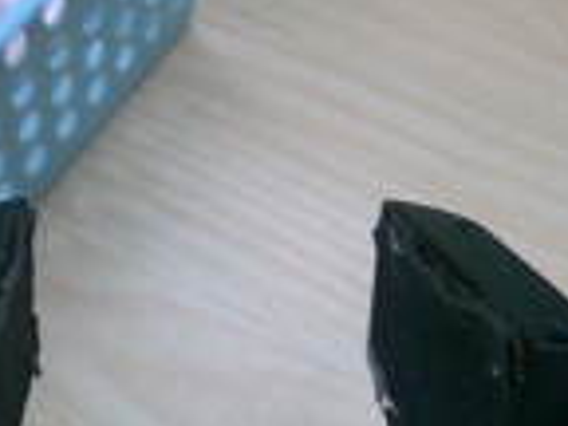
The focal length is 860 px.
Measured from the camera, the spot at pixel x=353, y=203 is 0.265 m away.
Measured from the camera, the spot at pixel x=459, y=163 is 0.277 m away.
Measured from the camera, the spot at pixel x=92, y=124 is 0.257 m away.
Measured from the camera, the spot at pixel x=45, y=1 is 0.188 m away.
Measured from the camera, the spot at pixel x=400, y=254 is 0.094 m away.
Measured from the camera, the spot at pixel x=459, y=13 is 0.311 m away.
